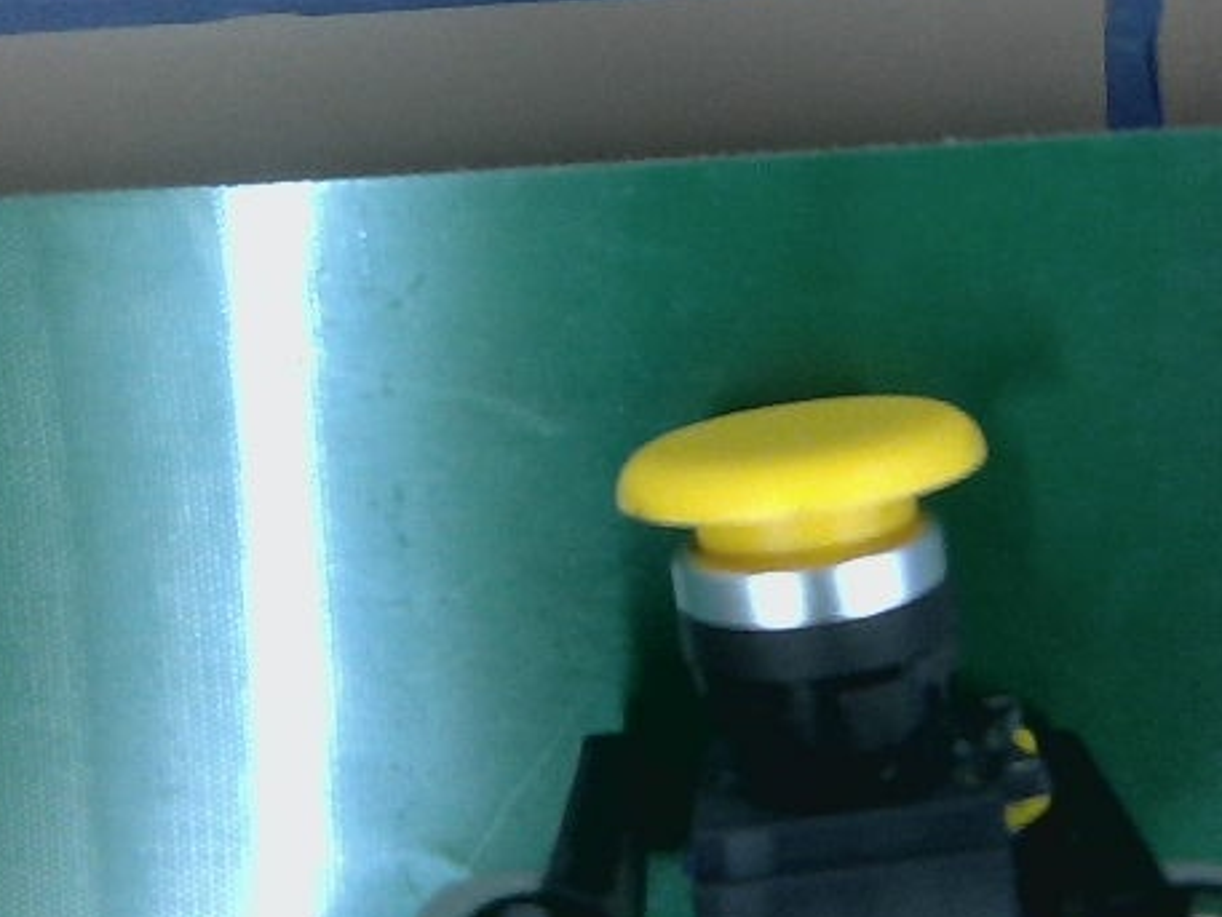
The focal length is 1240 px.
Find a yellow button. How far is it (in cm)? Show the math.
Location: (811, 482)
Opposite edges: (622, 506), (982, 461)
Span in pixels = √((982 − 622)² + (506 − 461)²) = 363 px
Physical span ≈ 4.1 cm
Depth = focal length × physical span / span in pixels = 1240 × 4.1 / 363 = 14.0 cm
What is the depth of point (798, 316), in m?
0.15
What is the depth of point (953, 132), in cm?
22.1
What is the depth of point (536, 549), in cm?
15.9
